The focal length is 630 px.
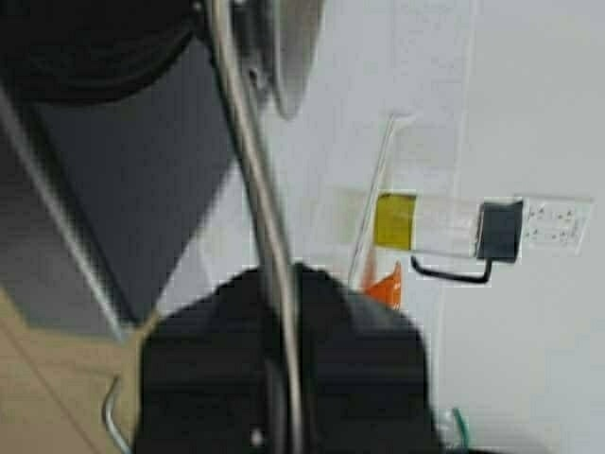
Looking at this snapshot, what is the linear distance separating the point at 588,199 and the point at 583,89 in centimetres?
16.2

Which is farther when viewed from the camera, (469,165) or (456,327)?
(456,327)

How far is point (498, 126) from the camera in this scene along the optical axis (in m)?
0.833

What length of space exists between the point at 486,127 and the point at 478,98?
0.155 feet

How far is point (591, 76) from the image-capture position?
0.744m

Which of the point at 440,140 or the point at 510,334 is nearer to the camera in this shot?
the point at 440,140

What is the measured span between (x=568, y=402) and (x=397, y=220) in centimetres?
60.9

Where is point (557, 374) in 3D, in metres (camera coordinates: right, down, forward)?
(0.461, 0.232, 1.150)

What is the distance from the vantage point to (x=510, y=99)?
0.801m

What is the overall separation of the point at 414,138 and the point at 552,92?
6.98 inches

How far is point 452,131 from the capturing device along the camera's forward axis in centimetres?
81.6

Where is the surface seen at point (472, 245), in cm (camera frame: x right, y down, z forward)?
(22.8, -0.2, 85.5)

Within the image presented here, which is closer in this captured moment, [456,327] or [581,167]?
[581,167]

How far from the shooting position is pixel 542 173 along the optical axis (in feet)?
2.792

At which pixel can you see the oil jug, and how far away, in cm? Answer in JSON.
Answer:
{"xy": [444, 228], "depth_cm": 89.1}

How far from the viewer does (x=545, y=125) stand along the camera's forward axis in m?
0.806

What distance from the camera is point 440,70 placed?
76.8 centimetres

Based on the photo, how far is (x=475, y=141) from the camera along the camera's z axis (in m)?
0.849

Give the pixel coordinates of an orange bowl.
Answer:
(383,283)
